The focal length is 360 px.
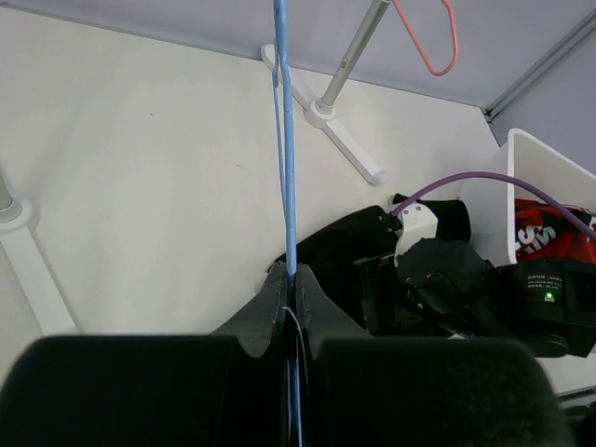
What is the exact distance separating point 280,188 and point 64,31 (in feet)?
1.476

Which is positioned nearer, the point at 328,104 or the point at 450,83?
the point at 328,104

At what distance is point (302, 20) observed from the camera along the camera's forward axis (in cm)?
70.8

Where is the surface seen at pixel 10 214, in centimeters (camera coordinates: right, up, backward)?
(-33.1, 1.4, -41.2)

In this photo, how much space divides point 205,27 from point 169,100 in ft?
0.615

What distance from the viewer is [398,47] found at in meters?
0.801

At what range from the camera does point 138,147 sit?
550 mm

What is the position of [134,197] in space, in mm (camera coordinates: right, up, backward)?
(-233, 41, -510)

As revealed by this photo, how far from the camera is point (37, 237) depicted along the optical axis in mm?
440

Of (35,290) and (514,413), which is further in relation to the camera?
(35,290)

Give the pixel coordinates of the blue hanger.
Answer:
(285, 140)

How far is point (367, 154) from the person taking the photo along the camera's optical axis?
0.700m

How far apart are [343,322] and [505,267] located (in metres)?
0.336

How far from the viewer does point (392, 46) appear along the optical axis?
0.796 m

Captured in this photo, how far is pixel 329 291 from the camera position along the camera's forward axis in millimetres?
503

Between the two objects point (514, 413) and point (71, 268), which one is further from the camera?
point (71, 268)

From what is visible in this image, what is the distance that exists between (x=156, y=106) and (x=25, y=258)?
1.024ft

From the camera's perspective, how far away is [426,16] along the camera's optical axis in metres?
0.741
